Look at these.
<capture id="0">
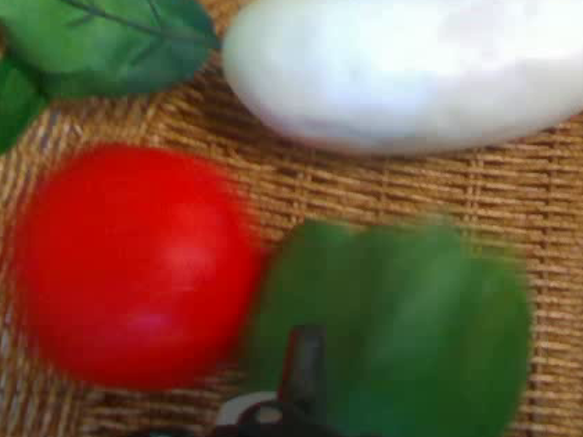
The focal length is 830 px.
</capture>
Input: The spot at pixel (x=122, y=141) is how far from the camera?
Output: roughly 29.4cm
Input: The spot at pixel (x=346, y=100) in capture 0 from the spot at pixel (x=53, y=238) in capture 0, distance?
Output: roughly 8.8cm
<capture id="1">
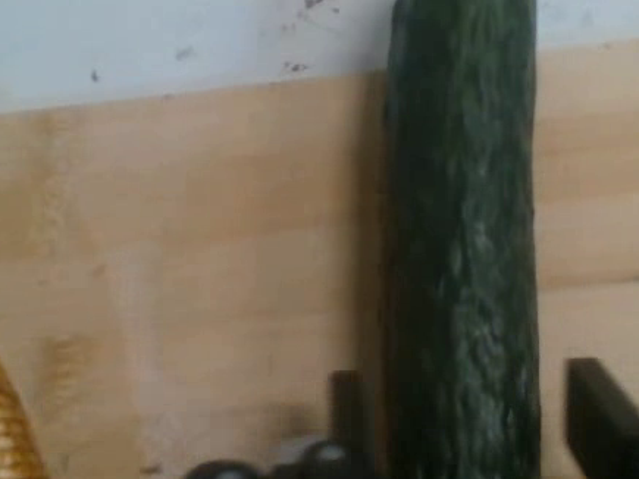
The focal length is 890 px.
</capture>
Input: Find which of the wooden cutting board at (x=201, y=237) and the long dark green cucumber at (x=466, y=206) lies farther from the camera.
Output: the wooden cutting board
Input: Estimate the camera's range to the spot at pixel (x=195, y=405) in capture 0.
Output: roughly 27.3cm
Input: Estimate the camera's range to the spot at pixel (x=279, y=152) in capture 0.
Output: roughly 29.6cm
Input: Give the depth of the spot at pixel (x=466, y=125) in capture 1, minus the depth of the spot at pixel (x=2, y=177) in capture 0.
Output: -5.6cm
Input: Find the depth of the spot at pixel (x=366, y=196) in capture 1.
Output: roughly 25.0cm
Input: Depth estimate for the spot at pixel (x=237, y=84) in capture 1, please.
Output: roughly 28.1cm
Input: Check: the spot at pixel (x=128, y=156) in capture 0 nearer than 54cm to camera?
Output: yes
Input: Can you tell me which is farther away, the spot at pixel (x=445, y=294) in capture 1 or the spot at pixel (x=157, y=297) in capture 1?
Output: the spot at pixel (x=157, y=297) in capture 1
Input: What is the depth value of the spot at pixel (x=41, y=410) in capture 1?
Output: roughly 23.6cm
